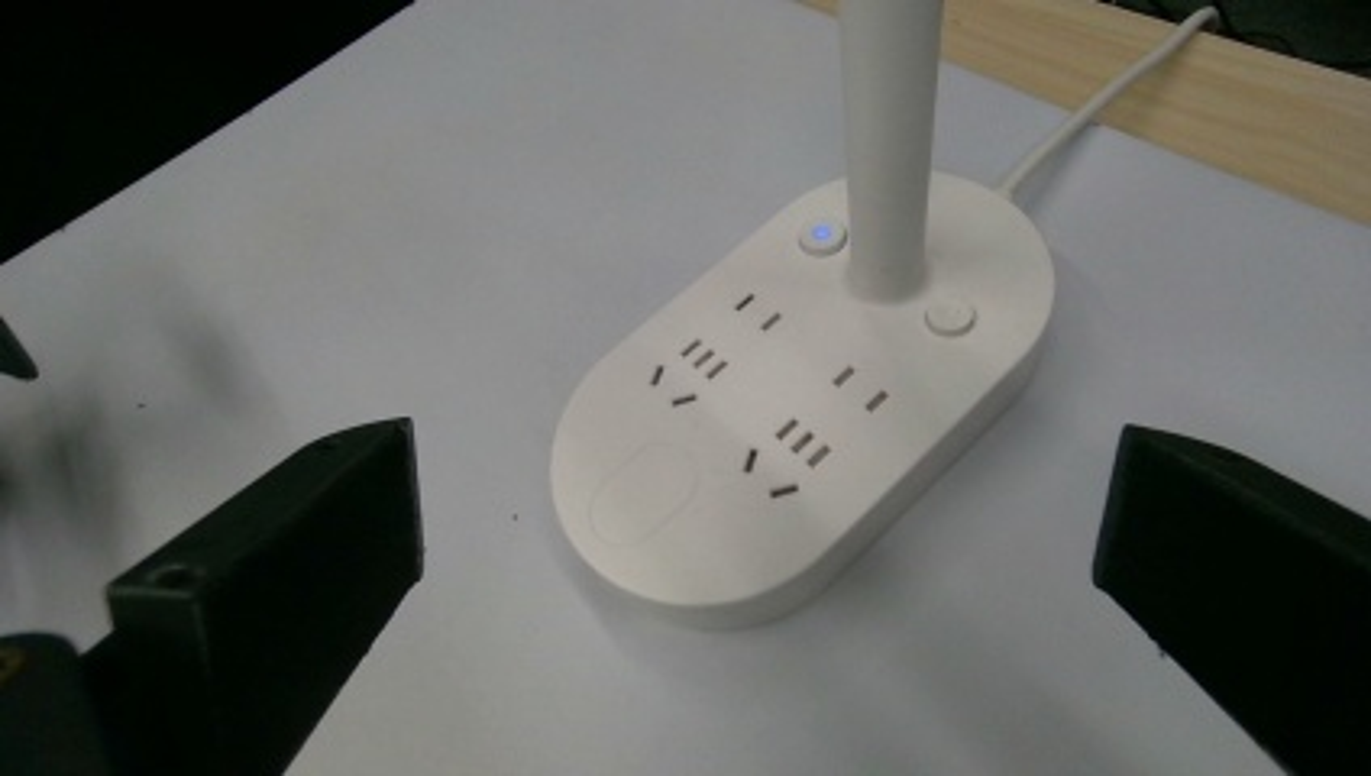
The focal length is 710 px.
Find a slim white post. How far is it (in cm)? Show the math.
Pixel: (887, 137)
Edge pixels: (848, 150), (929, 150)
Size in the image = 929 - 848 = 81 px
True size ≈ 2.0 cm
Depth = focal length * true size / size in the image = 710 * 2.0 / 81 = 17.5 cm
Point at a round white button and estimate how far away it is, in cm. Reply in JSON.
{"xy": [952, 318], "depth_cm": 21.0}
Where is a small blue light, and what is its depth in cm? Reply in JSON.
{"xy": [826, 237], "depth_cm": 23.7}
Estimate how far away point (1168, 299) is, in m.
0.23
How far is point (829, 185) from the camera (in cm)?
25.3
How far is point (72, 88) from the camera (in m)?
0.49
